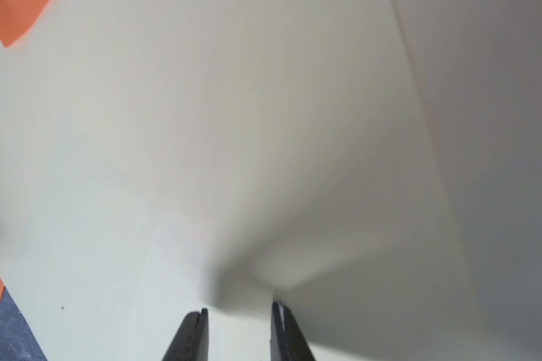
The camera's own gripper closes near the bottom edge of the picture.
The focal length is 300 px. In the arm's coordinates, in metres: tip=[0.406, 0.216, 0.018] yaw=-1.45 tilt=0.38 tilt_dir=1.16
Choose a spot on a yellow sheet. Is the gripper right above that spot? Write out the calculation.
Yellow sheet: pixel (229, 141)
Where the gripper would land: (244, 318)
Gap right in the picture ≈ -0.005 m
Gap up in the picture ≈ 0.058 m
Picture right, in the arm's axes = (cos(yaw), sin(yaw)) = (cos(-1.45), sin(-1.45)) = (0.121, -0.993)
Picture up, in the arm's axes = (-sin(yaw), cos(yaw)) = (0.993, 0.121)
Move = gap right · picture right + gap up · picture up = -0.005 · (0.121, -0.993) + 0.058 · (0.993, 0.121) = (0.057, 0.012) m
Goal = tip + move = (0.406, 0.216) + (0.057, 0.012) = (0.463, 0.228) m
Length of the move = √(0.057² + 0.012²) = 0.058 m
Lined up (within 0.02 m)? 0.058 ≥ 0.02, so no
